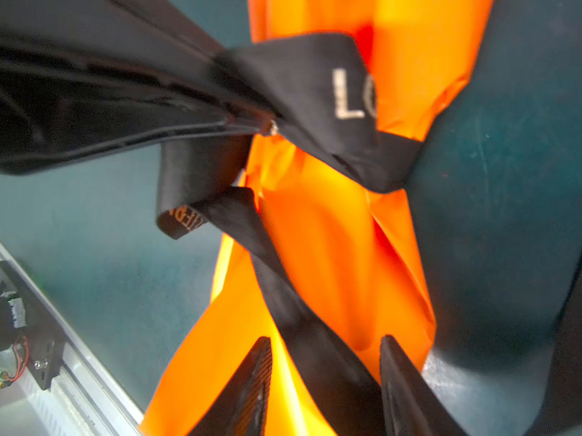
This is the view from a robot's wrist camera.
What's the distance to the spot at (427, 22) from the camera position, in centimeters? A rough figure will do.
8
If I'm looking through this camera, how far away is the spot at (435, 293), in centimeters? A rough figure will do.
12
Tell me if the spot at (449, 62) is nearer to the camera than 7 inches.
yes
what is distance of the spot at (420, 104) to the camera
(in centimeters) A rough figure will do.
9
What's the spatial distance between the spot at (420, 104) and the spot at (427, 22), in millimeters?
26
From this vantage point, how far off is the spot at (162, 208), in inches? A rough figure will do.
4
